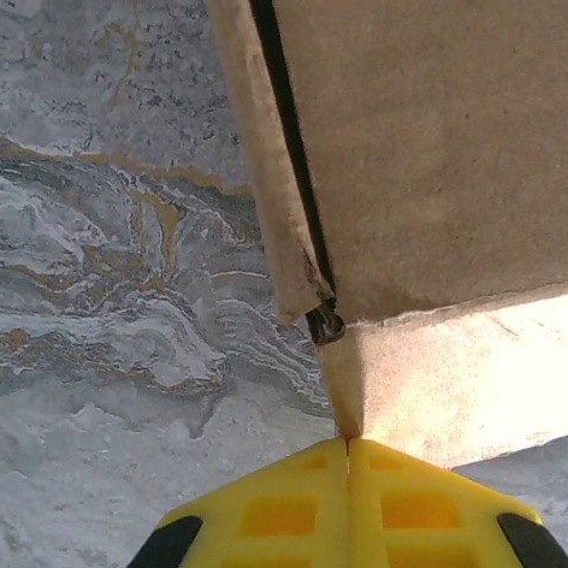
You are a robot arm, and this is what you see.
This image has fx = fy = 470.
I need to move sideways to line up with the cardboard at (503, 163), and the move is 2.8 cm right.
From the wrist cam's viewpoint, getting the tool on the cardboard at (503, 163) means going up.
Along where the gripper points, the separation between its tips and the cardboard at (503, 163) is 1.7 cm.
